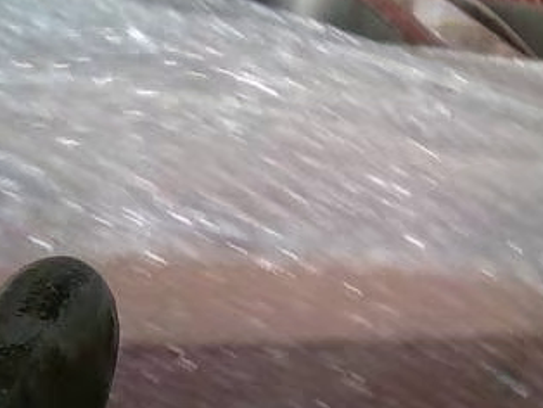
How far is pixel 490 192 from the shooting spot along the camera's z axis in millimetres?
303

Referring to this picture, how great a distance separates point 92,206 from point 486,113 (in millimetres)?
196

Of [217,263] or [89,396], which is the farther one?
[217,263]

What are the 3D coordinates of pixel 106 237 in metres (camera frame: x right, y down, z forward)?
(-0.056, 0.012, 0.238)

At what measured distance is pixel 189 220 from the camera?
0.25m

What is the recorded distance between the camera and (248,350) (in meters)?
0.29

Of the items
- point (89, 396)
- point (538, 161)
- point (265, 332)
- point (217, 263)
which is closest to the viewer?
point (89, 396)

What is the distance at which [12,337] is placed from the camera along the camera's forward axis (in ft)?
0.25

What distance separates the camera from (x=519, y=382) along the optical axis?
0.34m

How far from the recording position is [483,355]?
32.3 centimetres

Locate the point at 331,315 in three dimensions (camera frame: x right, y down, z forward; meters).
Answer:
(0.025, 0.046, 0.282)

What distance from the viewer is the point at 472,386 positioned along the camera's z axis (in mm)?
339

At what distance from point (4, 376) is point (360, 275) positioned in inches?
8.16

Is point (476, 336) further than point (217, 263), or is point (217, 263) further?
point (476, 336)

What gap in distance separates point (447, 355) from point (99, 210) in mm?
175

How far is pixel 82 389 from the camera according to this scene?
87mm

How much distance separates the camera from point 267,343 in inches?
11.43

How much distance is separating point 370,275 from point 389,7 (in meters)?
0.45

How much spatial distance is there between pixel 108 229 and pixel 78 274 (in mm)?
148

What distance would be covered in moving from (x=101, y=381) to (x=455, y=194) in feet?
0.75

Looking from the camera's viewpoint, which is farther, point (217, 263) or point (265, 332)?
point (265, 332)

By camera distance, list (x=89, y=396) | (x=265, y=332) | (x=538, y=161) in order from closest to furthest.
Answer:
(x=89, y=396) < (x=265, y=332) < (x=538, y=161)

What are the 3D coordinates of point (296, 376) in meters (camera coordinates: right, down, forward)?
(0.012, 0.080, 0.314)
